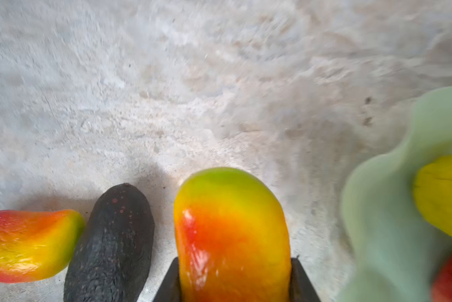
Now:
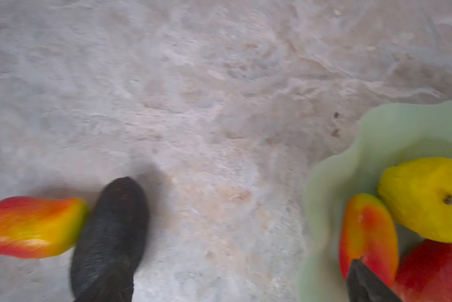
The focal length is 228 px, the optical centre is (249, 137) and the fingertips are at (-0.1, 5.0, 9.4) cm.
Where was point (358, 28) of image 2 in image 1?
out of view
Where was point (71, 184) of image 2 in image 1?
[61, 192]
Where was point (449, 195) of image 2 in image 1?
out of view
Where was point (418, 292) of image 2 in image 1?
out of view
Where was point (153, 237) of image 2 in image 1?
[161, 248]
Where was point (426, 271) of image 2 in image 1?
out of view
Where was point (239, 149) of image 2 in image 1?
[255, 144]
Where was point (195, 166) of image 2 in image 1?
[205, 165]
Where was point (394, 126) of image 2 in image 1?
[448, 117]
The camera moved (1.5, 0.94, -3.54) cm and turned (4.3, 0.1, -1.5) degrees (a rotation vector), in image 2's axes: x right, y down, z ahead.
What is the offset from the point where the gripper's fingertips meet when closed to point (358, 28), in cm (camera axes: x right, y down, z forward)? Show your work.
Same point in image 1: out of view, so can't triangulate
Estimated depth ≈ 25.8 cm
Right of the camera ≈ 12.4 cm
Down from the camera ≈ -11.6 cm
Offset = (right, down, depth) - fingertips = (12.4, -11.6, 25.8) - (-0.1, 5.0, 9.4) = (12.5, -16.6, 16.4) cm
Between the fingers? no
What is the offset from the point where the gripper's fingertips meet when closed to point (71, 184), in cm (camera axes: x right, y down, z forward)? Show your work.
Same point in image 1: (61, 192)
Lens distortion: small
Without the rotation = (61, 192) rotated by (-4.3, -0.1, 1.5) degrees = (55, 205)
Disparity in y = 205 - 184 = 21 px
Pixels from centre = 205 - 137 = 68 px
Depth = (focal length · move down - pixels from centre · move ahead) / disparity = (228 · 0.94 - 68 · (-3.54)) / 21 = (214.32 - (-240.72)) / 21 = 455.04 / 21 = 21.7 cm
Right of the camera ≈ -17.0 cm
Down from the camera ≈ 4.2 cm
Offset = (right, down, depth) - fingertips = (-17.0, 4.2, 21.7) - (-0.1, 5.0, 9.4) = (-16.9, -0.8, 12.3) cm
Between the fingers? no
